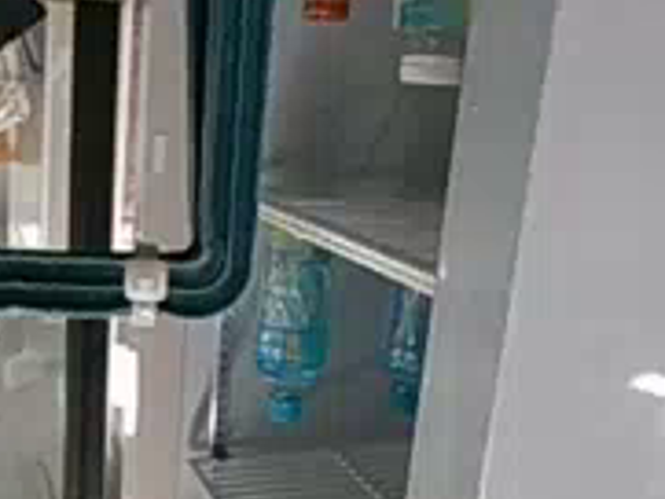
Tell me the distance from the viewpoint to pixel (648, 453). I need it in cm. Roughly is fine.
Approximately 32 centimeters
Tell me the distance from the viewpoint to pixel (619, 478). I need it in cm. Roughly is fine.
Approximately 32 centimeters
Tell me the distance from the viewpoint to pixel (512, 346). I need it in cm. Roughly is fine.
Approximately 28 centimeters
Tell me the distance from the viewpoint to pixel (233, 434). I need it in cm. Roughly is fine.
Approximately 82 centimeters
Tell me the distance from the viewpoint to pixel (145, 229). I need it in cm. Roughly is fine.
Approximately 77 centimeters
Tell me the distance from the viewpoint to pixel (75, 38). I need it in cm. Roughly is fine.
Approximately 72 centimeters
